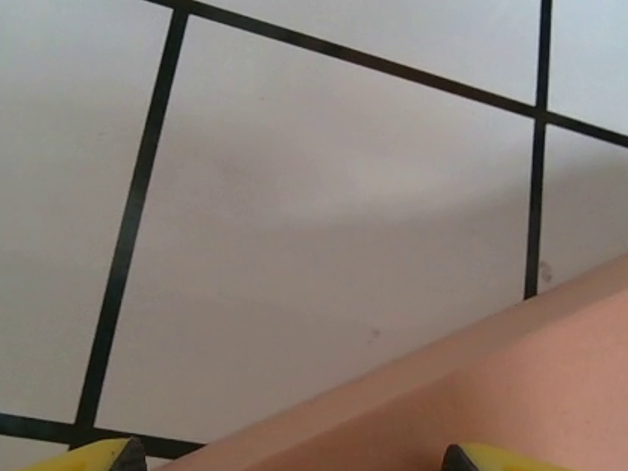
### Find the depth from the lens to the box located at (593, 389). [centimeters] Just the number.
11.9

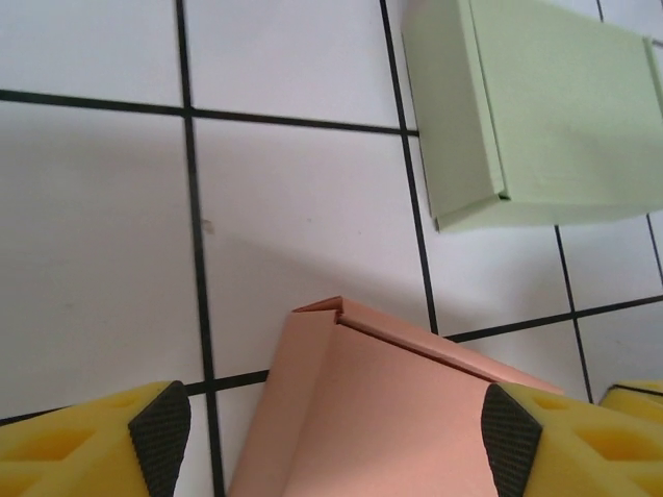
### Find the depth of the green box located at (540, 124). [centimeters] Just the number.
18.0

